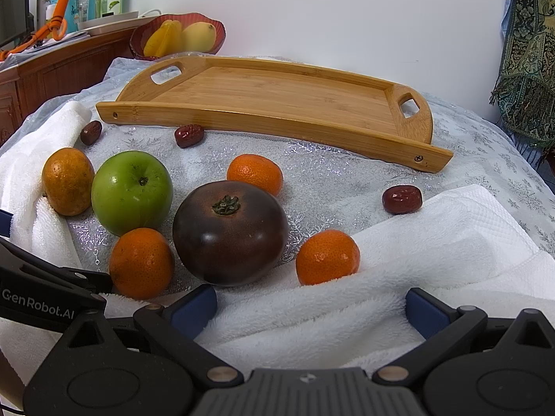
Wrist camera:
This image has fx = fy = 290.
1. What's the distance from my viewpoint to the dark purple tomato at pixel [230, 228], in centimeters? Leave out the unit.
14.0
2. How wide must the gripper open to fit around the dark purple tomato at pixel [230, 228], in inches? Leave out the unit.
2.5
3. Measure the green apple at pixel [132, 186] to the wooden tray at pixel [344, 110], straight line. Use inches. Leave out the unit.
10.2
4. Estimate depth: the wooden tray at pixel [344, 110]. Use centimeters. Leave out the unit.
33.1
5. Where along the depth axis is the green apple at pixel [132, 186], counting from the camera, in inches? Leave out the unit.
5.9
